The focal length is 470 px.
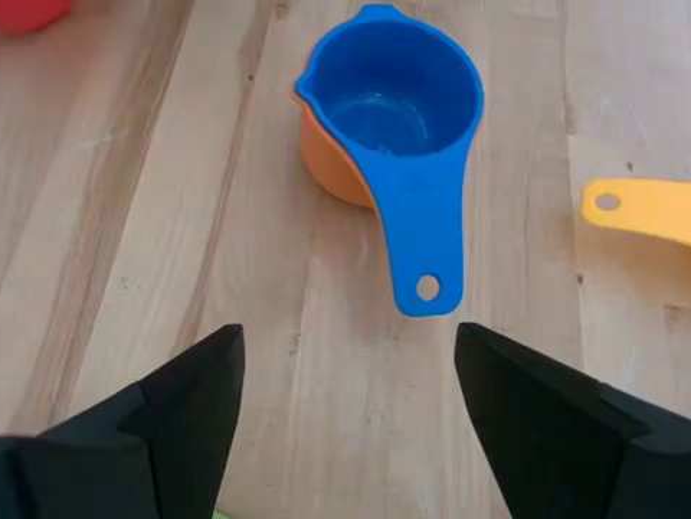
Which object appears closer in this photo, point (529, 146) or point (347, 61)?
point (347, 61)

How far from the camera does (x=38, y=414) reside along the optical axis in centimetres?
18.4

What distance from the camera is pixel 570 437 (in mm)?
70

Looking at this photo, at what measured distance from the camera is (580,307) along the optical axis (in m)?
0.245

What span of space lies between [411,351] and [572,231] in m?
0.114

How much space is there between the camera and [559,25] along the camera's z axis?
0.316m

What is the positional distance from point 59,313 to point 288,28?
0.207 meters

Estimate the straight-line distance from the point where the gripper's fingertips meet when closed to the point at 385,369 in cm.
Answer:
11.3

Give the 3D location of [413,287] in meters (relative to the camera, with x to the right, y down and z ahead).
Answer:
(0.027, 0.011, 0.190)

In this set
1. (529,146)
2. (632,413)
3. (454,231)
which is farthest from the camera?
(529,146)

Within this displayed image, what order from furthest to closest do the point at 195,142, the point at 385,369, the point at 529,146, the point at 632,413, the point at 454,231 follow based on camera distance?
1. the point at 529,146
2. the point at 195,142
3. the point at 385,369
4. the point at 454,231
5. the point at 632,413

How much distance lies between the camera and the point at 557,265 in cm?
25.2

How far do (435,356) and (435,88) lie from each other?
13.0 centimetres

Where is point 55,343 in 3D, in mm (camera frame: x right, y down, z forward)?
(-129, 38, 195)

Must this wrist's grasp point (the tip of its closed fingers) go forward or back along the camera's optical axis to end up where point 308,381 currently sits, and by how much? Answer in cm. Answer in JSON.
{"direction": "forward", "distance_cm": 10.0}

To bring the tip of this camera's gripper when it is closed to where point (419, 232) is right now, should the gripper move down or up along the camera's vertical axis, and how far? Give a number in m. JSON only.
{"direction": "up", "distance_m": 0.030}

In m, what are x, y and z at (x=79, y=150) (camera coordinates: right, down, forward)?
(-0.138, -0.057, 0.229)

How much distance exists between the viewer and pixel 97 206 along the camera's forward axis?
220mm

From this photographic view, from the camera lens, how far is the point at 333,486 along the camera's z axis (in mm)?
196

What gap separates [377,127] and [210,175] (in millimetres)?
92

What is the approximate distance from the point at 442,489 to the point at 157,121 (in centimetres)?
22.8

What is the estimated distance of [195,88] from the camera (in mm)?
254

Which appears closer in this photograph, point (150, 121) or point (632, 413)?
point (632, 413)

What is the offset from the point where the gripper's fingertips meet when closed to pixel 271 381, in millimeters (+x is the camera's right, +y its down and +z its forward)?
(-34, 35, 97)

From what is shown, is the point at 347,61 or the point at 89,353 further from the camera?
the point at 347,61

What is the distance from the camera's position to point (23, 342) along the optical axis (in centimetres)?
19.3
